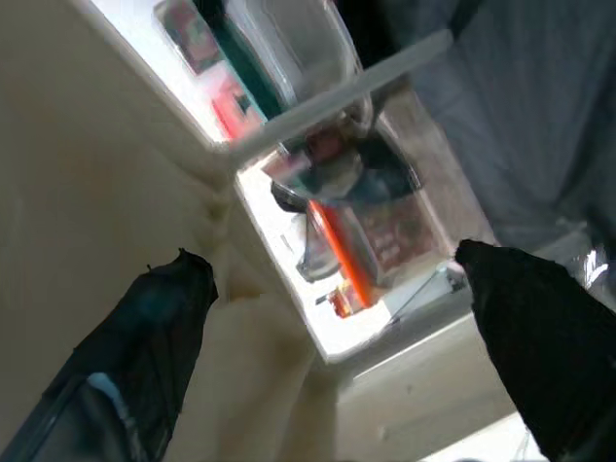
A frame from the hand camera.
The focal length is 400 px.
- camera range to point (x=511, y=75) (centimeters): 47.0
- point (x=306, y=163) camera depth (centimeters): 107.6
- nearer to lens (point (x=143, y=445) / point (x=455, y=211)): point (x=143, y=445)
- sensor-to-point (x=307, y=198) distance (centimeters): 107.6
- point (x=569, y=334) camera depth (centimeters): 6.5
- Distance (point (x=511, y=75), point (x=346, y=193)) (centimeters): 62.1
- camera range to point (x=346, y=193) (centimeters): 106.9
